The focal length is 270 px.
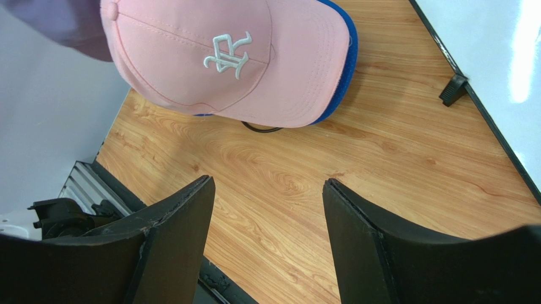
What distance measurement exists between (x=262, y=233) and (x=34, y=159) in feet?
2.13

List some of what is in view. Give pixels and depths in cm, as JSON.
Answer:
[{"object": "blue cap", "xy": [348, 63], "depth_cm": 29.3}, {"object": "pink cap", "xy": [216, 63], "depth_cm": 25.6}]

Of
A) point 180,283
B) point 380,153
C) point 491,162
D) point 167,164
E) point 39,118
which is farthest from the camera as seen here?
point 39,118

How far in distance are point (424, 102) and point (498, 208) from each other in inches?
5.47

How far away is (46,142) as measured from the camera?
2.230 ft

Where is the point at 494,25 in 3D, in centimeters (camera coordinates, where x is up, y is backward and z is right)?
(12.3, -26.3, 22.2)

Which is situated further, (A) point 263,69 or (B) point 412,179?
(B) point 412,179

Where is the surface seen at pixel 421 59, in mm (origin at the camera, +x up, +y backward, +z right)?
(118, -349, 200)

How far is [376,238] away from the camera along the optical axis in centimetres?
7.2

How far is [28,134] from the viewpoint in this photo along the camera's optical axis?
647 millimetres

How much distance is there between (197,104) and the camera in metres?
0.30

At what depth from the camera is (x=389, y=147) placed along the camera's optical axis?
13.40 inches

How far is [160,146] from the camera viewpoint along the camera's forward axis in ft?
1.89

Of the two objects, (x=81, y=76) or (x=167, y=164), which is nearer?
(x=167, y=164)

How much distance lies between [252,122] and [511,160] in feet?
0.90

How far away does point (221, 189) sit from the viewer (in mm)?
459

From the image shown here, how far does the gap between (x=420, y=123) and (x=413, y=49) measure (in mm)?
105

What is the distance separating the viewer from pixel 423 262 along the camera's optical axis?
0.164ft
